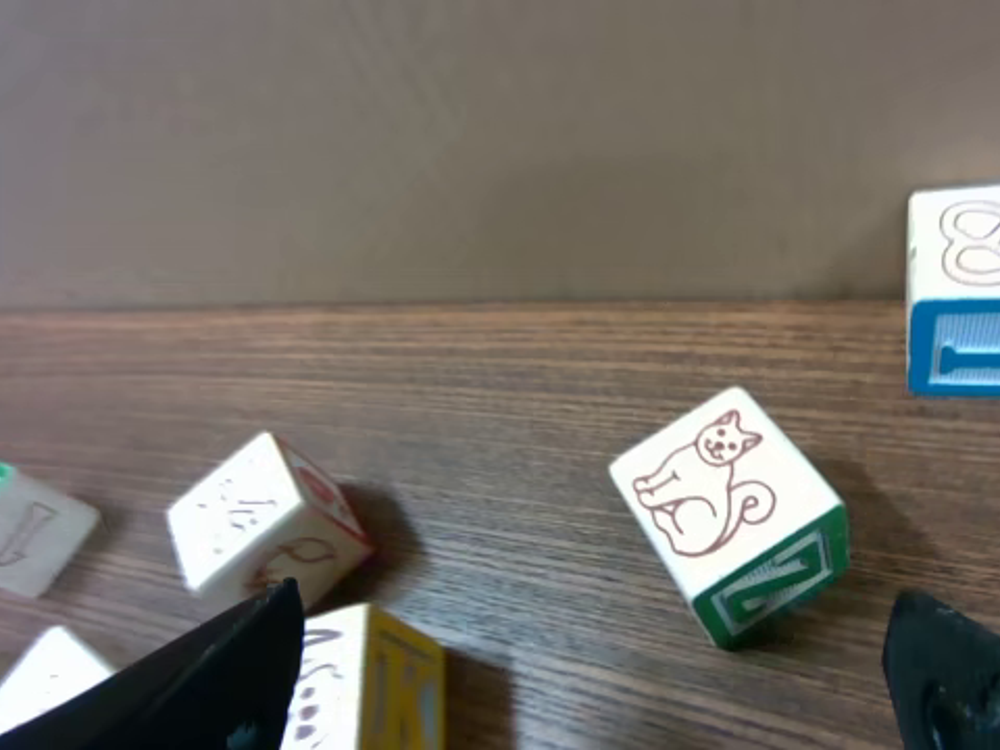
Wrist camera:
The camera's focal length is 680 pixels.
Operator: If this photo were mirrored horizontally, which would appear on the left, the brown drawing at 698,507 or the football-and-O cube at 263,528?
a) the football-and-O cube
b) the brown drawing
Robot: b
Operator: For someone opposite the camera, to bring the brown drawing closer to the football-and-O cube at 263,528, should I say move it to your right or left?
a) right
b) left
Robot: a
